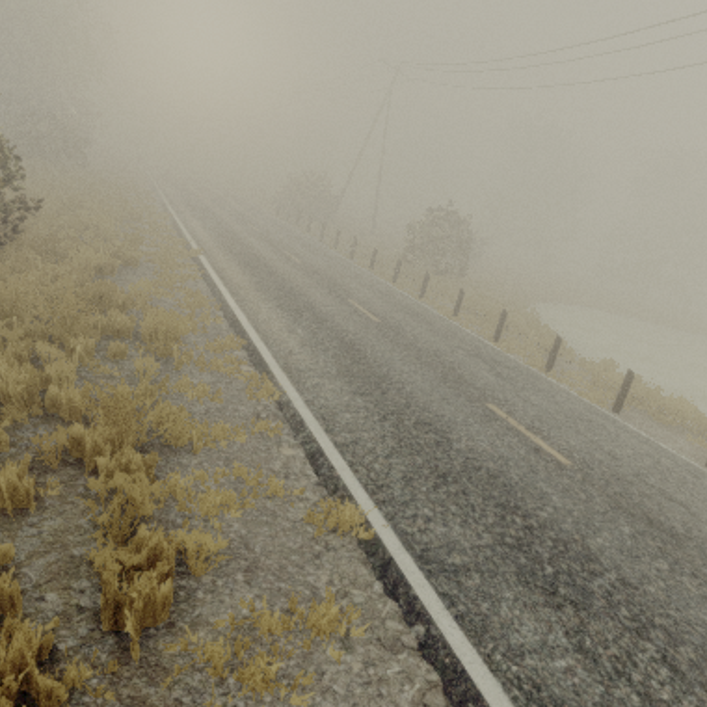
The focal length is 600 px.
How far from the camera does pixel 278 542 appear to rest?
5497mm

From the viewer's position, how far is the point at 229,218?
99.1 ft

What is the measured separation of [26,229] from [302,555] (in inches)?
512

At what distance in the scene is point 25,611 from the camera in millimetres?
4107

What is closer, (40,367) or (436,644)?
(436,644)

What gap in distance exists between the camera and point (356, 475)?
6815mm

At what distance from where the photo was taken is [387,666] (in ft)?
14.0

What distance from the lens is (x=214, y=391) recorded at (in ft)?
28.6

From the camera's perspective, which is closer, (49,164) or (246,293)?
(246,293)

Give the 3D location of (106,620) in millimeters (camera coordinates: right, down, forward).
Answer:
(-1662, 1821, 4051)

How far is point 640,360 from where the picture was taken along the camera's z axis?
2454 cm

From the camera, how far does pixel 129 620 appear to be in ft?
12.6

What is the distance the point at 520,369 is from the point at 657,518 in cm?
704

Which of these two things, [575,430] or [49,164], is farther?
[49,164]

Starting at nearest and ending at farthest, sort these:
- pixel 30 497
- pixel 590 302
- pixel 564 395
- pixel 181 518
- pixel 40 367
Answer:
1. pixel 30 497
2. pixel 181 518
3. pixel 40 367
4. pixel 564 395
5. pixel 590 302

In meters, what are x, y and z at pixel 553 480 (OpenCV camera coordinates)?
(2.69, 1.72, 7.73)

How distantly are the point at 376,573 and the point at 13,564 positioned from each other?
2878mm

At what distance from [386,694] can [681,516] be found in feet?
18.1

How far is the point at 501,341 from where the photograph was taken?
17.5m

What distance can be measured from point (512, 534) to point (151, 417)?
4.02 m

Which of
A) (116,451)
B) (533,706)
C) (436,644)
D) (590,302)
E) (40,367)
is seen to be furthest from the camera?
(590,302)

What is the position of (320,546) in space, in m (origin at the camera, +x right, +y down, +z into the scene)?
(-0.30, 1.84, 5.59)

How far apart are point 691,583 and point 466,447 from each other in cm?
320
